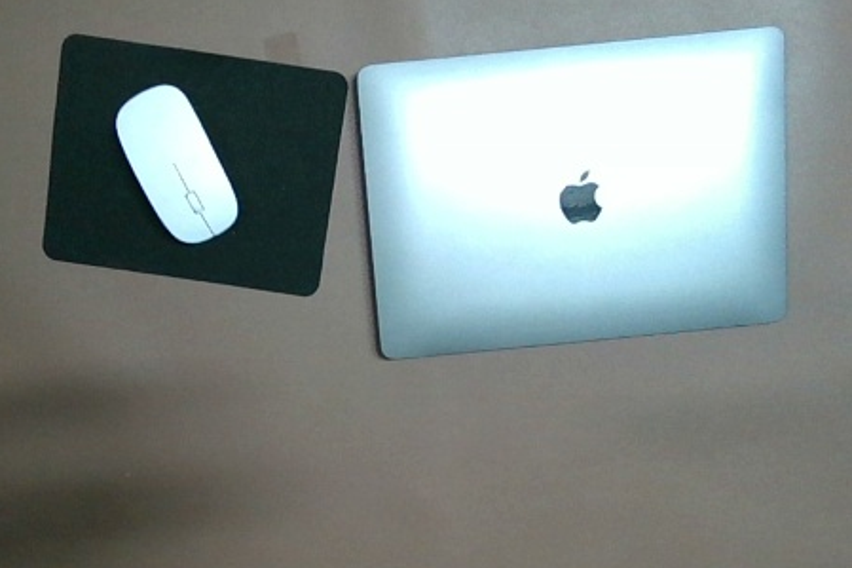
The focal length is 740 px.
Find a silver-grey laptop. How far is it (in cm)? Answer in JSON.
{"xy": [583, 192], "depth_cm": 52.9}
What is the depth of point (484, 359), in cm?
55.2
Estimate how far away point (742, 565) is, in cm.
57.6
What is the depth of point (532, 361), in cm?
55.2
